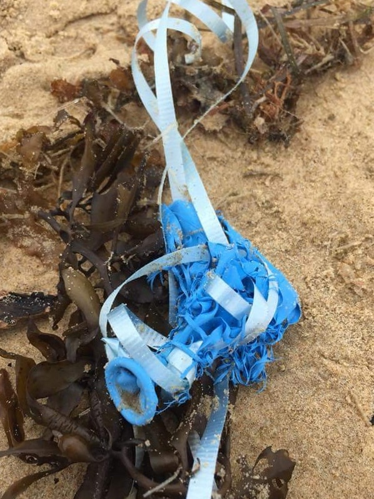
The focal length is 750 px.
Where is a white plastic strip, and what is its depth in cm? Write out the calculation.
Pixel: (209, 446)
Endpoints: (197, 498), (226, 377)
Size in pixels = √((226 − 197)² + (498 − 377)²) = 124 px
True size ≈ 3.9 cm
Distance = focal length × true size / size in pixels = 750 × 3.9 / 124 = 23.6 cm
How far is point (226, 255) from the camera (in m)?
0.25
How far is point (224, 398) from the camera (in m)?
0.25
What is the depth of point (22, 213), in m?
0.29
